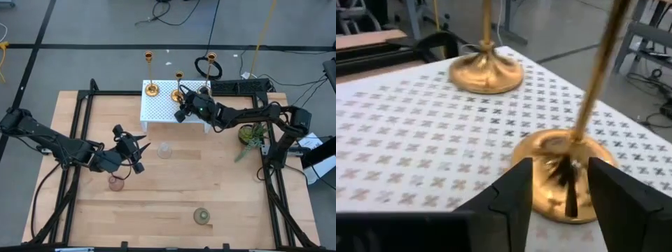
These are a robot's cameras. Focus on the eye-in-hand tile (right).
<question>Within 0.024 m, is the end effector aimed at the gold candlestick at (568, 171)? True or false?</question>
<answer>true</answer>
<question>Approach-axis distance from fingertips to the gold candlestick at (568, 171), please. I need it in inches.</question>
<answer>0.4 in</answer>
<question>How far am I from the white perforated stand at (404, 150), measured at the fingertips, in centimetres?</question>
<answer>9.2 cm</answer>
